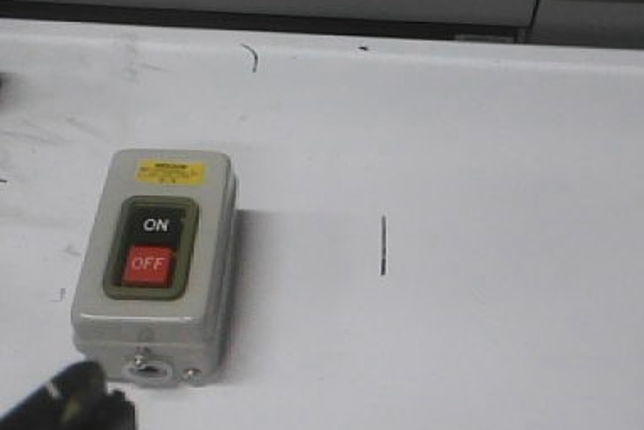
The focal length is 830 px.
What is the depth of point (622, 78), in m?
0.521
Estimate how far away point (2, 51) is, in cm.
50.3
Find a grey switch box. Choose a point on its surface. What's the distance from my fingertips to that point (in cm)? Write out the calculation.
Where the fingertips would meet: at (393, 415), depth ≈ 11.7 cm
Grey switch box: at (150, 307), depth ≈ 33.6 cm
Forward = object depth − fingertip depth = 33.6 − 11.7 = 21.9 cm
Right of the fingertips ≈ -9.2 cm
Down from the fingertips ≈ 1.6 cm
Total distance = √(forward² + right² + down²) = √(21.9² + (-9.2)² + 1.6²) = 23.8 cm
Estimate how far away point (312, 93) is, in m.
0.494
